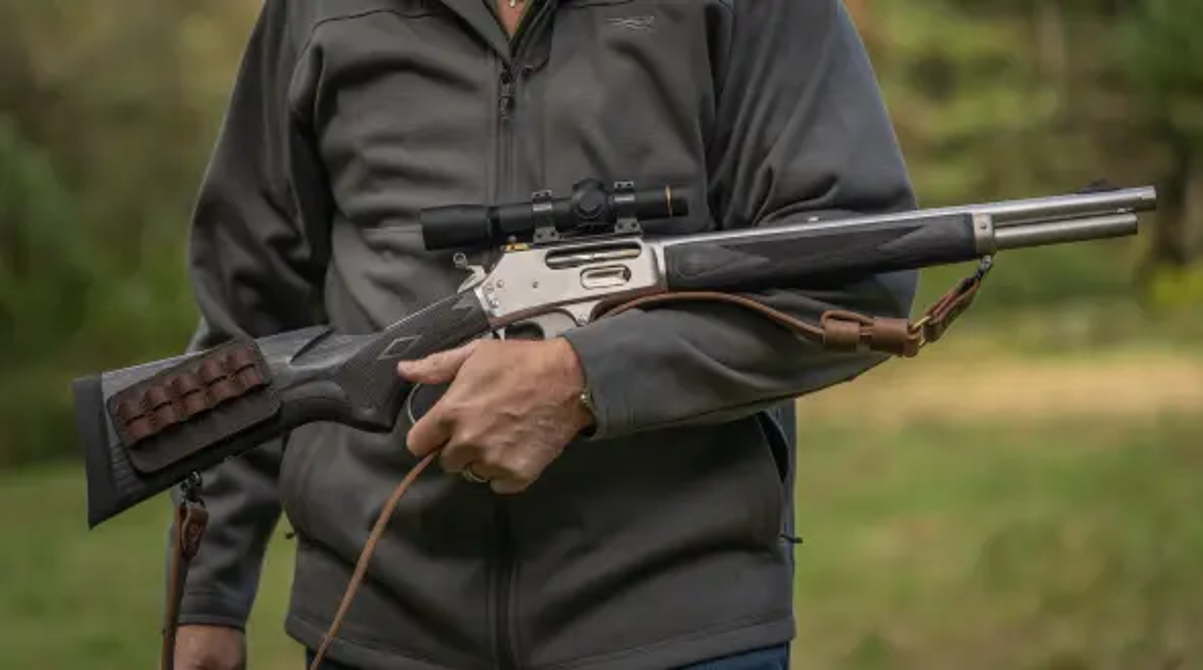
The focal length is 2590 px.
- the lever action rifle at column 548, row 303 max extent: 3 feet
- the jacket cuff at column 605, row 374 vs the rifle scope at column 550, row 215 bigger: the rifle scope
